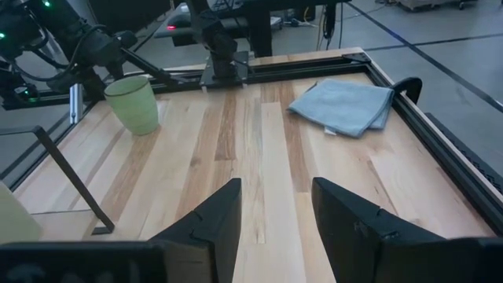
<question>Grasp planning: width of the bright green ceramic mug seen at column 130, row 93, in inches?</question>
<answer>3.2</answer>
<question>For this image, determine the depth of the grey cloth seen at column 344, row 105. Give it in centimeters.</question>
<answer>52.0</answer>
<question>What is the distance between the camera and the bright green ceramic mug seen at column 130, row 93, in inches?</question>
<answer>19.1</answer>
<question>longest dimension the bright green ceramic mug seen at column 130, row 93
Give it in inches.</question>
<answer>4.8</answer>
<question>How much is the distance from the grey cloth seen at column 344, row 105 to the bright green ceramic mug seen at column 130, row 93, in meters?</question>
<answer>0.422</answer>
